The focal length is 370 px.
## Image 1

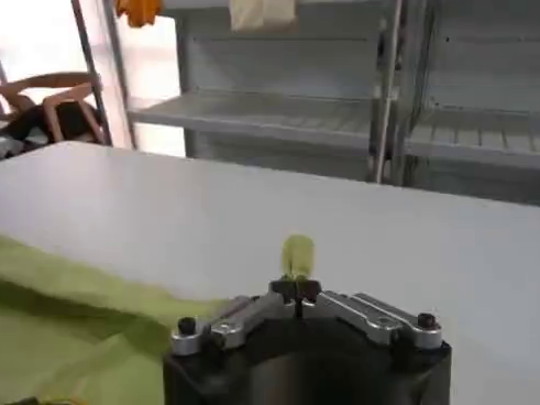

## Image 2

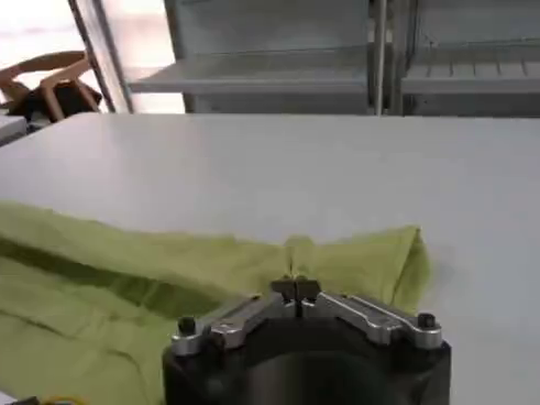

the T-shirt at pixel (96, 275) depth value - 35cm
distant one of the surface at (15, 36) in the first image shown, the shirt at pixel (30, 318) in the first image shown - the surface at (15, 36) in the first image shown
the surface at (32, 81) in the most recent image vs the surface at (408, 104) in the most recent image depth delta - 109cm
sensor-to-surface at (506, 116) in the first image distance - 110cm
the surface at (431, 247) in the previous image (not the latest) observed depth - 40cm
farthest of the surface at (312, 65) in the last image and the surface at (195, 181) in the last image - the surface at (312, 65) in the last image
